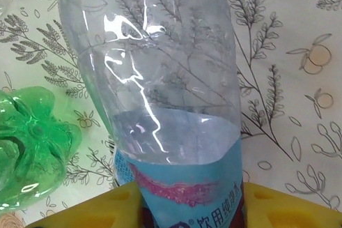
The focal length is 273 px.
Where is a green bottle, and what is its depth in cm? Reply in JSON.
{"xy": [12, 148], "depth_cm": 12.0}
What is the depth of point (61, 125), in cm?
14.8
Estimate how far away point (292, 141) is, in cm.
12.8
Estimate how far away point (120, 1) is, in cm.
14.7
